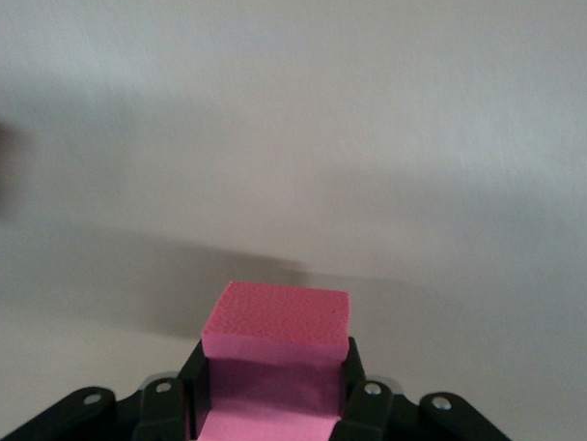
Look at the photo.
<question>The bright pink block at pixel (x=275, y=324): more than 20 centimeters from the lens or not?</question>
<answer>No.</answer>
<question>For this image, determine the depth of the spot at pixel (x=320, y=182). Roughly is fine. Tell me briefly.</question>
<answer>22 centimeters from the camera.</answer>
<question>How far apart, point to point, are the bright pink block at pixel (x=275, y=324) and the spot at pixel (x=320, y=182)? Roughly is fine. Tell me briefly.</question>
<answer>Looks like 10 centimeters.</answer>
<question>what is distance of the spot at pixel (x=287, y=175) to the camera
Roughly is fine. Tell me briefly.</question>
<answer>22 centimeters or so.</answer>
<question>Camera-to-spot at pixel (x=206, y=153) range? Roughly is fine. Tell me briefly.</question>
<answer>Somewhere near 22 centimeters.</answer>
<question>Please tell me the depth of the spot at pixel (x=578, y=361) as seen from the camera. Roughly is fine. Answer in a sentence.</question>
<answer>The spot at pixel (x=578, y=361) sits about 25 centimeters away.</answer>
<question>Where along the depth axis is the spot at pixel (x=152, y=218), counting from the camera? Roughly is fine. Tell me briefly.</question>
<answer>Estimated at 23 centimeters.</answer>
